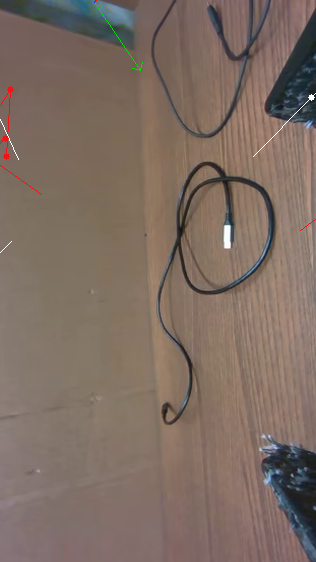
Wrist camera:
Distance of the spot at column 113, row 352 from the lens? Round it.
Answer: approximately 61cm
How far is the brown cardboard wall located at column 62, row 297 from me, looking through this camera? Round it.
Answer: approximately 58cm
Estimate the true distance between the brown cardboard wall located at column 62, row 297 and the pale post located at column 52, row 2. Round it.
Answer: approximately 54cm
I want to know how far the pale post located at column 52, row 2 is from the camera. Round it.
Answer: approximately 60cm
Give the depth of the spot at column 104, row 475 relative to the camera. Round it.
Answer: approximately 59cm
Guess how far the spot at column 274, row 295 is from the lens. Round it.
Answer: approximately 34cm
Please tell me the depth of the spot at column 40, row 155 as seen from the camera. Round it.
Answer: approximately 57cm
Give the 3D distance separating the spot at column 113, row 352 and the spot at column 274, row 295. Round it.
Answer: approximately 35cm
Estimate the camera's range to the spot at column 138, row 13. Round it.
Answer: approximately 62cm
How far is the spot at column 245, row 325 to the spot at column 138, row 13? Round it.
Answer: approximately 62cm
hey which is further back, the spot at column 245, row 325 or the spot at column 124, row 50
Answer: the spot at column 124, row 50
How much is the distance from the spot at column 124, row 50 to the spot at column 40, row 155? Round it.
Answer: approximately 28cm
